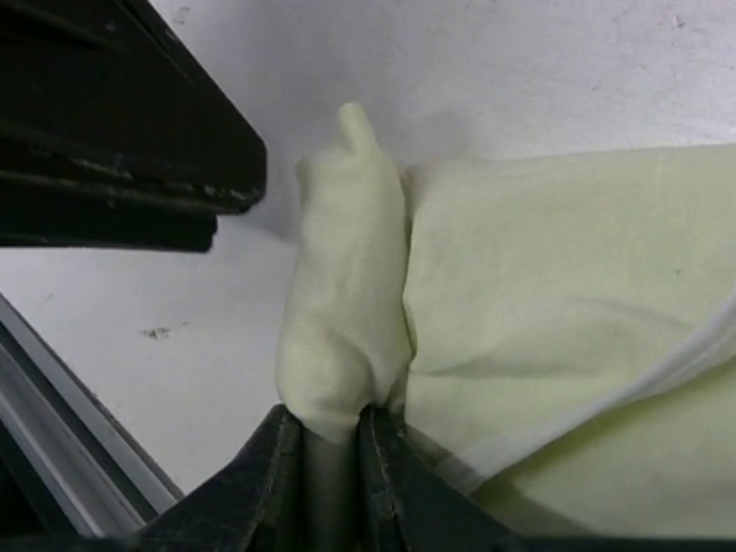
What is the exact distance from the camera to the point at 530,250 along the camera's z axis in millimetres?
125

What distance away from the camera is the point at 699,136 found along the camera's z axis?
119 mm

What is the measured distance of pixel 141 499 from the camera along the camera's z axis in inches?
8.99

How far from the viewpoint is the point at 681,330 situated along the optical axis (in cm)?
10.6

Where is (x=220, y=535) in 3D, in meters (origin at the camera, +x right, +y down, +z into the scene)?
(-0.017, 0.030, 0.078)

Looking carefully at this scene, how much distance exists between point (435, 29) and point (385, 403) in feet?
0.276

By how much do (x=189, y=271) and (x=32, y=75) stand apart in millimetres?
108

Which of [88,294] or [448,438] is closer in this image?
[448,438]

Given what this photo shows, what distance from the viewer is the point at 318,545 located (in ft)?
0.415

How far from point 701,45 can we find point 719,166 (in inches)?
0.95

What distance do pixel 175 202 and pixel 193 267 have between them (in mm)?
89

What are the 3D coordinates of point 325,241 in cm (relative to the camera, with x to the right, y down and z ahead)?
(-0.9, -0.7, 14.0)

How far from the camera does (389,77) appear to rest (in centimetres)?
16.9

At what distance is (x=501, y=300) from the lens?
126 millimetres

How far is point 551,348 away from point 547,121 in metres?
0.047

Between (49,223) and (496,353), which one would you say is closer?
(496,353)

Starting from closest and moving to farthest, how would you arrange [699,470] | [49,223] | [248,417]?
[699,470] < [49,223] < [248,417]

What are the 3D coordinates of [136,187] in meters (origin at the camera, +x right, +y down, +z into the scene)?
(-0.042, -0.016, 0.126)

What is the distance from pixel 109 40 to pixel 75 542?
0.110 meters

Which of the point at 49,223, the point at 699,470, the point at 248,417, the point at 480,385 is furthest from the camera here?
the point at 248,417

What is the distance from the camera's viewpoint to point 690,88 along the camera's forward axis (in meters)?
0.121

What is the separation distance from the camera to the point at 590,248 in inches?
4.68
